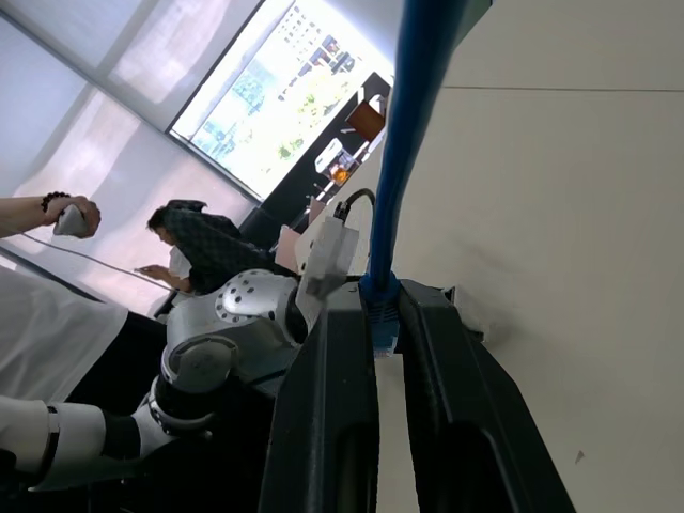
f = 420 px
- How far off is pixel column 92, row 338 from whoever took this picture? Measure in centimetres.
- Estimated at 78.9 centimetres.
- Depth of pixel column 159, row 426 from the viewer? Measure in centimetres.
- It's roughly 37.5 centimetres from the lens.
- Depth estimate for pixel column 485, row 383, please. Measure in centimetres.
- About 6.4 centimetres.
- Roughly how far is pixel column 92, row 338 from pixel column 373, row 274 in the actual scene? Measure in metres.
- roughly 0.854 metres
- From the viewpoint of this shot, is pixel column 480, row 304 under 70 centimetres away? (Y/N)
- Y
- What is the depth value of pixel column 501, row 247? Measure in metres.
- Approximately 0.341 metres.
